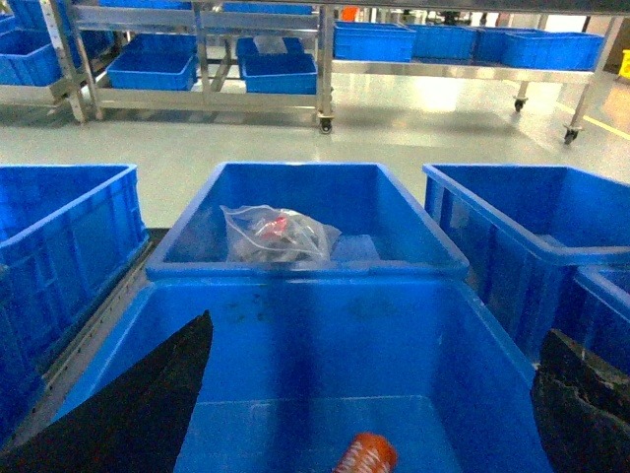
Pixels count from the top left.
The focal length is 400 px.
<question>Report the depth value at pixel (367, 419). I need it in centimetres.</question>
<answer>43.6</answer>
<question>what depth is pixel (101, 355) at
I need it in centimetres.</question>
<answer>29.5</answer>
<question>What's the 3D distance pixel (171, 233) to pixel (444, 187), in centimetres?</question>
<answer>51.3</answer>
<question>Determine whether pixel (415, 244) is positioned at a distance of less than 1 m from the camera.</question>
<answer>Yes.</answer>
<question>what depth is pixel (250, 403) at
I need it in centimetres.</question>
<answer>44.2</answer>
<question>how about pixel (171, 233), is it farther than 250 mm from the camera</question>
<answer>Yes.</answer>
